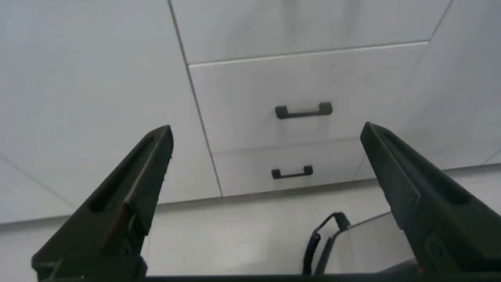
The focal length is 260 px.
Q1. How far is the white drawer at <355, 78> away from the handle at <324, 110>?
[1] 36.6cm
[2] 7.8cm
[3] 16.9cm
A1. [2] 7.8cm

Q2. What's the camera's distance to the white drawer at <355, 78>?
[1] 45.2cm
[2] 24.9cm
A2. [1] 45.2cm

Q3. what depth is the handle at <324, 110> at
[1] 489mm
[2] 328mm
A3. [1] 489mm

